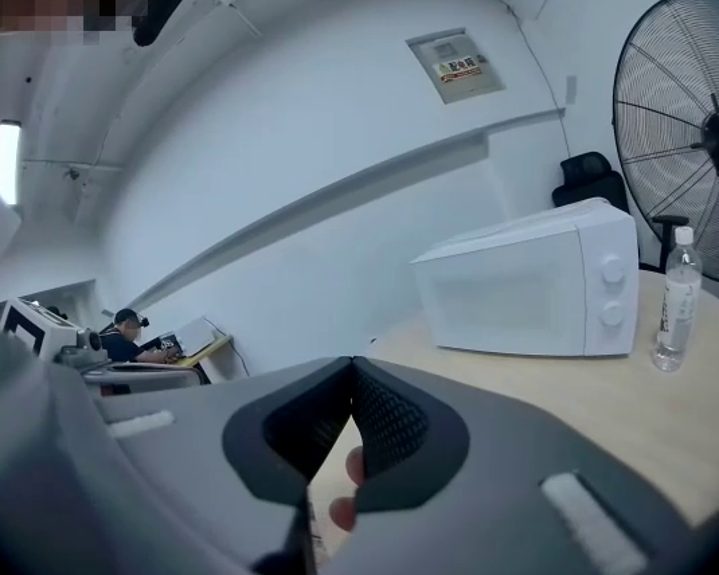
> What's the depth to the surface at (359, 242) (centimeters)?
Around 129.0 cm.
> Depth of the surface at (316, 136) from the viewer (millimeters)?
Somewhere near 1004 mm.
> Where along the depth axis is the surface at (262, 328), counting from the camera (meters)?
Roughly 1.614 m.
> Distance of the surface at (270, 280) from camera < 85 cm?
No.
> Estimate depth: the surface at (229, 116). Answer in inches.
Roughly 41.0 in.
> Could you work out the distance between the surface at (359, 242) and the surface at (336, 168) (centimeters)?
Close to 48.4 cm.
